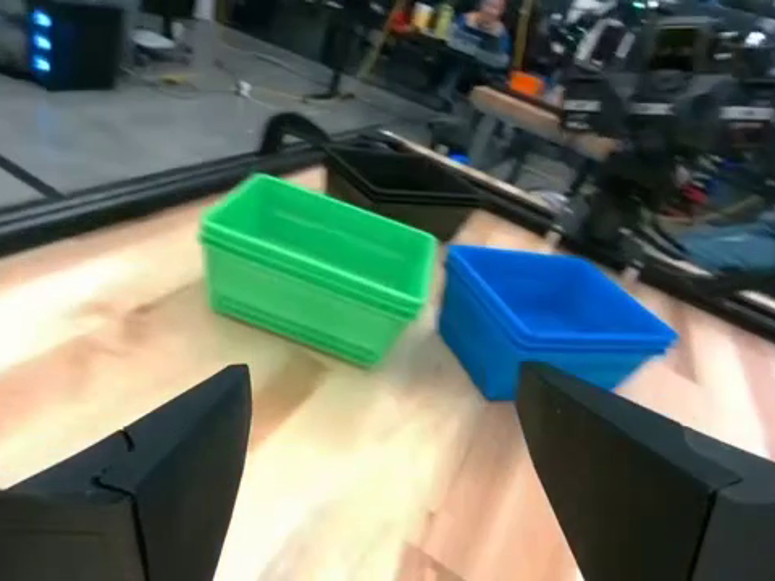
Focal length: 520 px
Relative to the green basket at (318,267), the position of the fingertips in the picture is lower.
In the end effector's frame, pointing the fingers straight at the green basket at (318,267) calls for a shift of 2.2 cm left and 3.8 cm down.
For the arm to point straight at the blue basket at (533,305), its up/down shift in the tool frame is 10.9 cm down.
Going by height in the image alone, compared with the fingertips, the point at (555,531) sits lower.
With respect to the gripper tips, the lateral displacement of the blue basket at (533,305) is 16.2 cm right.
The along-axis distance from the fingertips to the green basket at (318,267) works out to 21.4 cm.
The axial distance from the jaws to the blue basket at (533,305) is 33.1 cm.
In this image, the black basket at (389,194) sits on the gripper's right.
